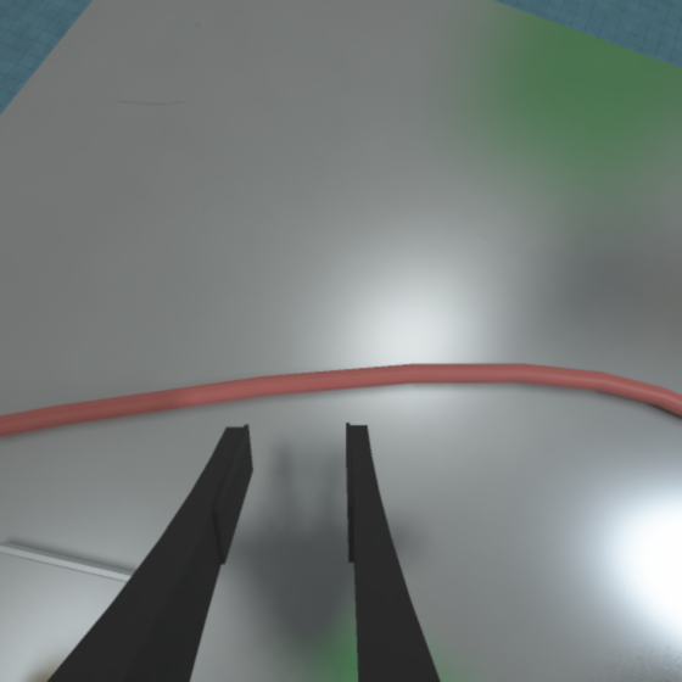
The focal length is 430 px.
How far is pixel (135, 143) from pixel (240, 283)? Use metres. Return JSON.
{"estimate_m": 0.074}
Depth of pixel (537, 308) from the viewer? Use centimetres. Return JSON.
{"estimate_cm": 15.9}
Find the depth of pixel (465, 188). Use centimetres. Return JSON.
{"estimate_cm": 17.1}
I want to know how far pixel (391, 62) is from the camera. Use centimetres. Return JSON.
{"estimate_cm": 18.6}
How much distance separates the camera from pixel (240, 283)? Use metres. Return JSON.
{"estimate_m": 0.157}
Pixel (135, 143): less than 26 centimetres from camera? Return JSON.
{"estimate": true}
